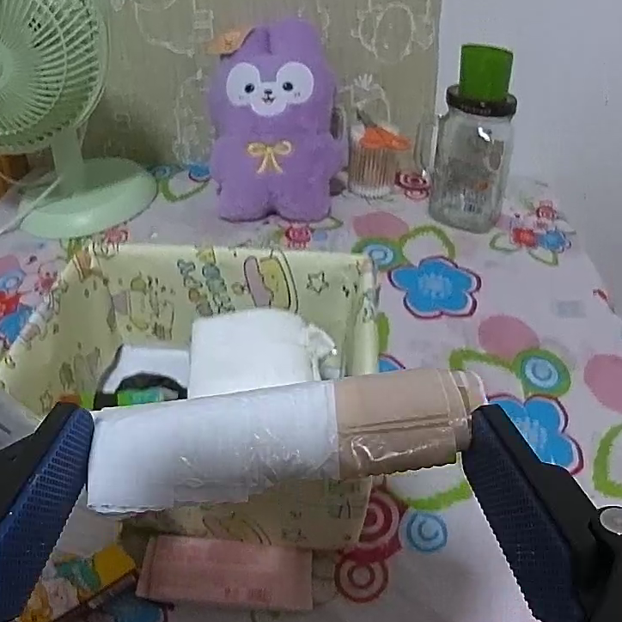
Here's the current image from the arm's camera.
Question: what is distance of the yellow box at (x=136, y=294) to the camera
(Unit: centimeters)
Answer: Approx. 35.9 cm

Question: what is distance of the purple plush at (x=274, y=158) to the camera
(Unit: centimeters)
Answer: Approx. 52.2 cm

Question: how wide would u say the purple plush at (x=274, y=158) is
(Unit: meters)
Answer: Approx. 0.123 m

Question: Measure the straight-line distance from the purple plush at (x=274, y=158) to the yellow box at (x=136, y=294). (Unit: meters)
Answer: Approx. 0.228 m

